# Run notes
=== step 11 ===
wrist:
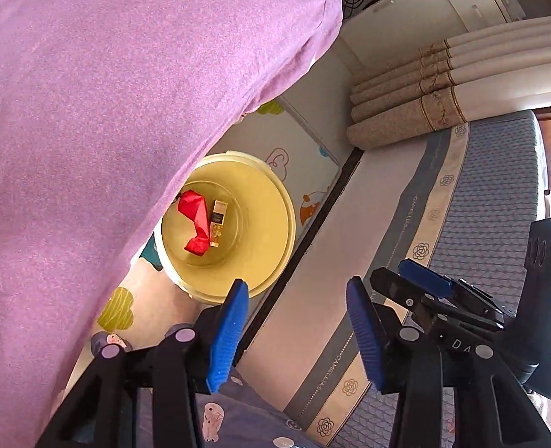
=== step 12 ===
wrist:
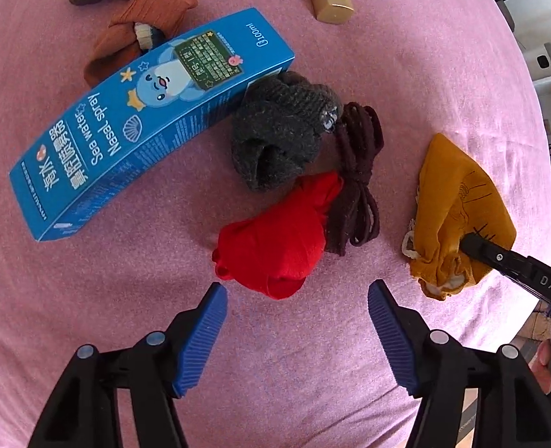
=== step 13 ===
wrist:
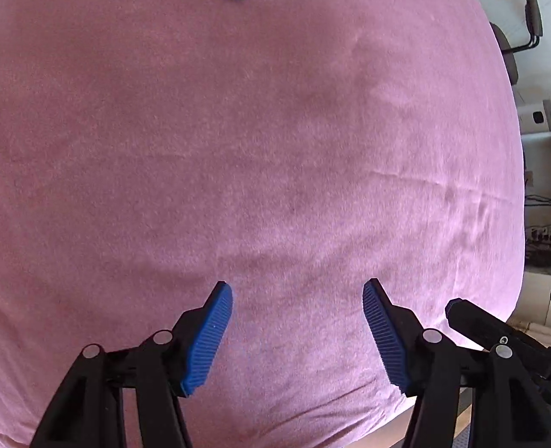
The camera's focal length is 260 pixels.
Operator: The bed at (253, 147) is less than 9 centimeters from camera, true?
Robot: No
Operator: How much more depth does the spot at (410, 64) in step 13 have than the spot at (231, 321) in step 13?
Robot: 5 centimeters more distance.
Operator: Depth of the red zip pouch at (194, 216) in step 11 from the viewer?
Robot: The camera is 66 centimeters from the red zip pouch at (194, 216) in step 11.
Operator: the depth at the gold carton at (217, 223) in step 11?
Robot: Around 70 centimeters.
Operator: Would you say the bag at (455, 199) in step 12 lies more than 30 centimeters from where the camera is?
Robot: No
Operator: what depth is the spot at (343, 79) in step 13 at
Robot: 23 centimeters from the camera.
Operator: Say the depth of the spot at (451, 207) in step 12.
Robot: I'd estimate 18 centimeters.
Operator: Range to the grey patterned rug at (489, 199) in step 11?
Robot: Roughly 39 centimeters from the viewpoint.
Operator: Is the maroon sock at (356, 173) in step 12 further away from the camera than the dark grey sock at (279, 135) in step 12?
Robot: Yes
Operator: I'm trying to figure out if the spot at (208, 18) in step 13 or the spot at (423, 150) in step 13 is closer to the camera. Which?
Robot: Looks like the spot at (208, 18) in step 13.
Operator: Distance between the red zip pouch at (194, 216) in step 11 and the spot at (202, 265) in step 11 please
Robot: Estimated: 13 centimeters.
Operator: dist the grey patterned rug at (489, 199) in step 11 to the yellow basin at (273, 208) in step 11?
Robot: Roughly 47 centimeters.
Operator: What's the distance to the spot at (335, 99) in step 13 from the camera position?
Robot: I'd estimate 23 centimeters.
